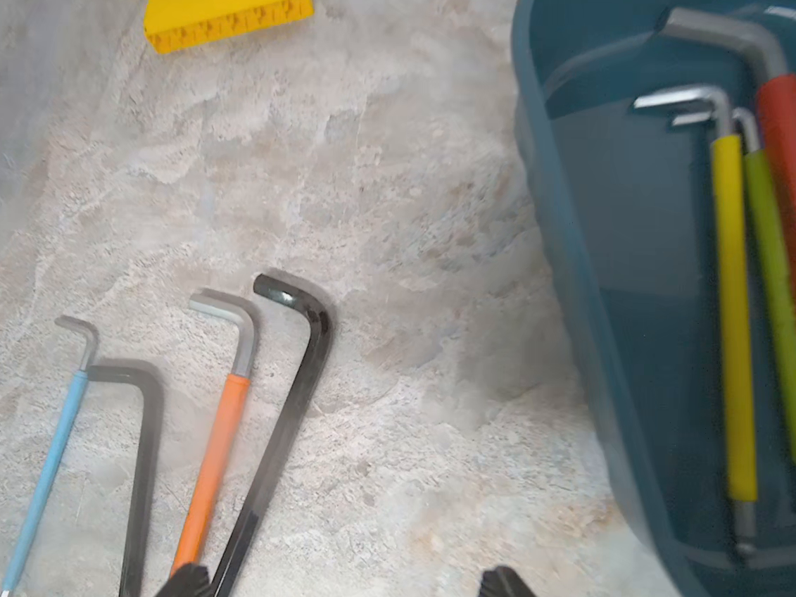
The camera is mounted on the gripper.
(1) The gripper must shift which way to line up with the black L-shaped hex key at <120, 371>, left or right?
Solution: Left.
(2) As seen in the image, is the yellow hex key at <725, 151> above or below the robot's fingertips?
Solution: Above.
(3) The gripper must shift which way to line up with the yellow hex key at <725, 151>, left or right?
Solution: Right.
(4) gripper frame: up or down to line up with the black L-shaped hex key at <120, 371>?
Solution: Down.
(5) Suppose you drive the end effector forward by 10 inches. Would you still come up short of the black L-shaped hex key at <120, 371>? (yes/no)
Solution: No.
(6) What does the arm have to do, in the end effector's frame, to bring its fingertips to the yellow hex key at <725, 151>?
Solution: 6.6 inches right, then 2.1 inches up, then 6.1 inches forward.
